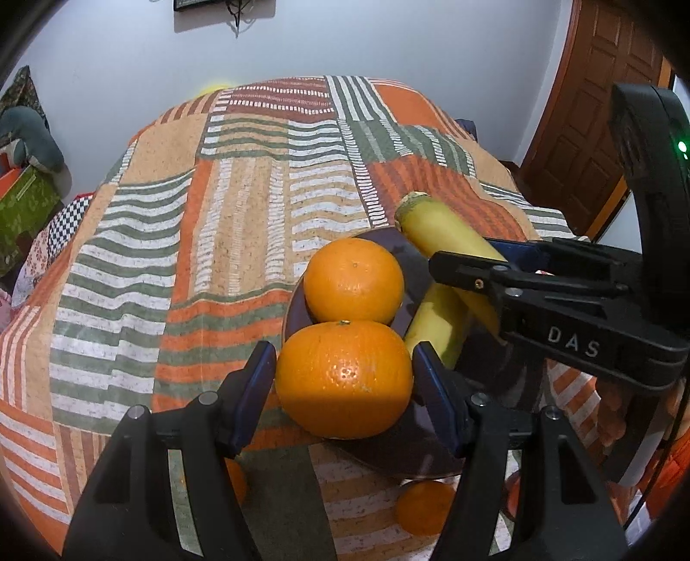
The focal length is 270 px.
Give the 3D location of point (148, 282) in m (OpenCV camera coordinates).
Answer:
(-0.176, 0.003, 0.188)

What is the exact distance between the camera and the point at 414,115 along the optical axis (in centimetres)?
41.9

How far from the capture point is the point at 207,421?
6.1 cm

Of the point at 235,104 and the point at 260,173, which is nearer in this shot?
the point at 260,173

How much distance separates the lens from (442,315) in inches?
5.82

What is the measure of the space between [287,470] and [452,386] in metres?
0.11

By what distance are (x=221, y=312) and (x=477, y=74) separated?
172.3 cm

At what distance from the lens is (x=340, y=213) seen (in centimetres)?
25.3

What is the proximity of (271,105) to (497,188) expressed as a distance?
1.329ft

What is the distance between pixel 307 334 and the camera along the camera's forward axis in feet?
0.37

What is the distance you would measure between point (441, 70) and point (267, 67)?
88.6 cm

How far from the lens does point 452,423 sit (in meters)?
0.07

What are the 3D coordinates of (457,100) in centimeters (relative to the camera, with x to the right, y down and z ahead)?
(64.7, -103.6, 120.1)

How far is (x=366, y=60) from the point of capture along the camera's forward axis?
91.3 centimetres

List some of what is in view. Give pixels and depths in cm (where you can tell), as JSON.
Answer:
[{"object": "yellow stalk", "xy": [436, 332], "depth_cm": 14.5}, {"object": "quilt", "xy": [242, 198], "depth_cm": 24.9}, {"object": "dark plate", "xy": [406, 267]}, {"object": "loose small orange", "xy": [425, 507]}]

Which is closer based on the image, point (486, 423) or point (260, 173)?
point (486, 423)

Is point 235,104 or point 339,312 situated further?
point 235,104

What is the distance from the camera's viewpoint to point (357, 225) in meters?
0.25
